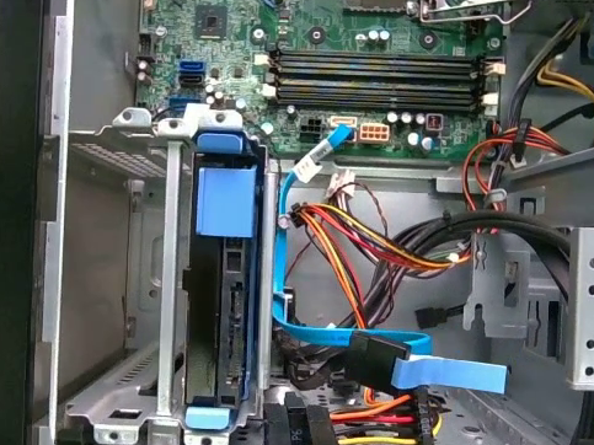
<question>is the camera less than 700 mm away from the grey drive cage seen at (112, 307)
Write "n/a" for anything that's not in the picture.</question>
<answer>yes</answer>
<question>Find the disk and give the pixel. Write "n/a" for anything that's not in the picture.</question>
<answer>(235, 320)</answer>
